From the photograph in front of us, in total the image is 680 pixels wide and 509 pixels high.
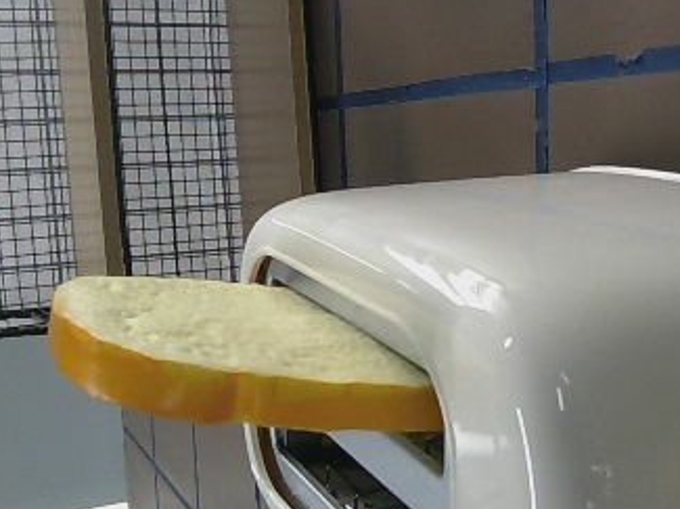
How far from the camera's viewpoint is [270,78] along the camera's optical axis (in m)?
0.76

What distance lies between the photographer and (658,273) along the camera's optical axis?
0.750ft

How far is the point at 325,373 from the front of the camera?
0.802ft

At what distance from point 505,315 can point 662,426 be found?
0.136ft

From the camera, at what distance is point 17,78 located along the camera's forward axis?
2.631 ft

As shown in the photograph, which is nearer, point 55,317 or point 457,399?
point 457,399

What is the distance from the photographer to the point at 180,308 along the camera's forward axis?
0.922ft

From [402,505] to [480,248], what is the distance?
0.10m

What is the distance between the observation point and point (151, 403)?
0.778ft

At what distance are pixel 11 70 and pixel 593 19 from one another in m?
0.54

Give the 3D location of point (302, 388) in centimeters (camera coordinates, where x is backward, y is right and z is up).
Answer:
(-23.8, -0.9, -3.3)

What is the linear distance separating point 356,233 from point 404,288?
0.04 metres

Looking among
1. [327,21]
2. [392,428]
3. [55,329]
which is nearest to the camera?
[392,428]

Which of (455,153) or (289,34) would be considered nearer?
(455,153)

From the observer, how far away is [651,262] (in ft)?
0.77

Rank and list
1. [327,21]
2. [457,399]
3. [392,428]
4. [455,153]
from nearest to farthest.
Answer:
[457,399], [392,428], [455,153], [327,21]

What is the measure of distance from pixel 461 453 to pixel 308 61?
541 mm

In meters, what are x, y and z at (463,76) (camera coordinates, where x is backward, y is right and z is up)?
(-0.525, 0.067, 0.097)

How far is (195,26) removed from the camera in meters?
0.85

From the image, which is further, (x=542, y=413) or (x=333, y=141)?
(x=333, y=141)

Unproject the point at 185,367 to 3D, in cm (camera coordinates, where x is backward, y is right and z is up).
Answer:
(-23.6, -3.7, -2.7)

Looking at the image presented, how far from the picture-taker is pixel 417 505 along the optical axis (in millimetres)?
260

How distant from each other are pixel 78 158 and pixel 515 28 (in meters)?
0.38
